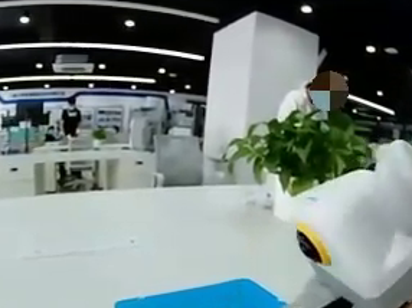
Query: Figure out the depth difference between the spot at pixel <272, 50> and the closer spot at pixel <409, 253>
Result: Around 2.96 m
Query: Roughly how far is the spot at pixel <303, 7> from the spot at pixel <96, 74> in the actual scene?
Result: Around 3.44 m
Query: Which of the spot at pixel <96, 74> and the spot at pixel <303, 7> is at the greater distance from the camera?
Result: The spot at pixel <96, 74>
